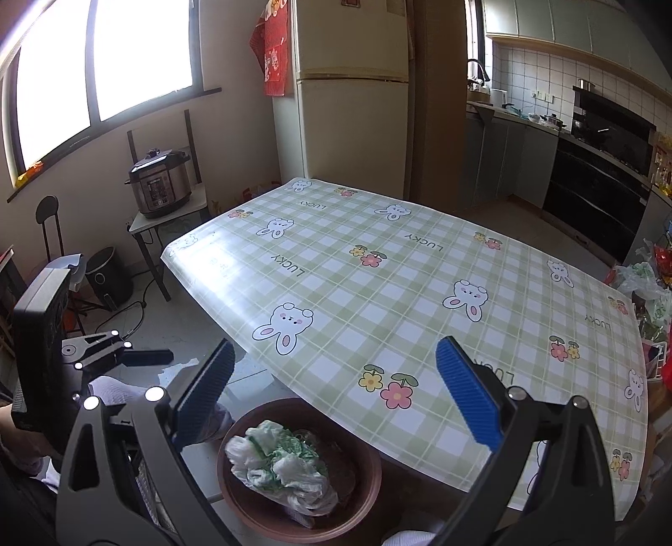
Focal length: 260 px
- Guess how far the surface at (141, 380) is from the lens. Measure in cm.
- ~76.4cm
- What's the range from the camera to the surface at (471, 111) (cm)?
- ~109.3cm
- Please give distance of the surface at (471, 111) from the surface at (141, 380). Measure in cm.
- ~206.4cm
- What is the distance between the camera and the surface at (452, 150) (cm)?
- ~108.2cm
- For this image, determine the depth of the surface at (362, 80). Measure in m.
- ~0.751m
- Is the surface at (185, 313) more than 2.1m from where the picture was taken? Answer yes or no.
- no
